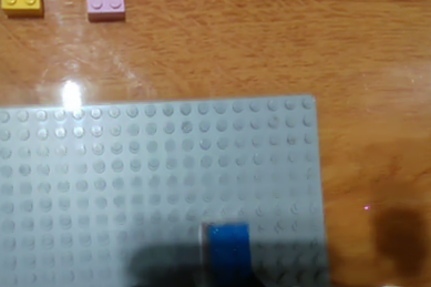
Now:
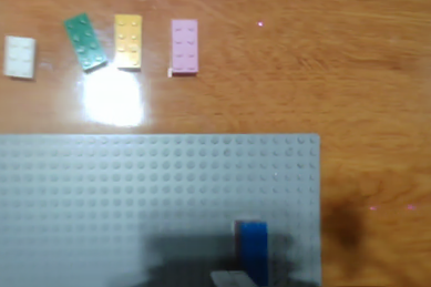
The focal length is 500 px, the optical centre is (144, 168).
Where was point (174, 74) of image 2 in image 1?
[92, 18]
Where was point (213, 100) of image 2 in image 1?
[151, 54]
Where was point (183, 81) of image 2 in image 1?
[106, 29]
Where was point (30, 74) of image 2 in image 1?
out of view
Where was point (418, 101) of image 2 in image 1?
out of view
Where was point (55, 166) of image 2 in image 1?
out of view
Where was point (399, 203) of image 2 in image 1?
[421, 185]
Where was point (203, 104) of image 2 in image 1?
[137, 61]
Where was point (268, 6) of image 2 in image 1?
out of view
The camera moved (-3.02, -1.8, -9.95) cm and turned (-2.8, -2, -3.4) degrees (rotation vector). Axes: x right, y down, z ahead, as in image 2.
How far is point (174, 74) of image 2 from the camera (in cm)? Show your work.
Match in image 1: (92, 18)
Lens distortion: small
Corrected for the turn = (92, 18) rotated by (2.8, 2, 3.4) degrees = (119, -11)
Parallax in y = -11 − 74 = -85 px
Pixels from centre = -11 − 168 = -179 px
Depth = (focal length × move down − pixels from centre × move ahead) ÷ parallax = (500 × (-1.8) − (-179) × (-9.95)) ÷ (-85) = (-900 − 1781.05) ÷ (-85) = -2681.05 ÷ (-85) = 31.5 cm
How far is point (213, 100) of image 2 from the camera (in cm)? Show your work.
Match in image 1: (151, 54)
Lens distortion: small
Corrected for the turn = (151, 54) rotated by (2.8, 2, 3.4) degrees = (176, 29)
Parallax in y = 29 − 100 = -71 px
Pixels from centre = 29 − 168 = -139 px
Depth = (focal length × move down − pixels from centre × move ahead) ÷ parallax = (500 × (-1.8) − (-139) × (-9.95)) ÷ (-71) = (-900 − 1383.05) ÷ (-71) = -2283.05 ÷ (-71) = 32.2 cm
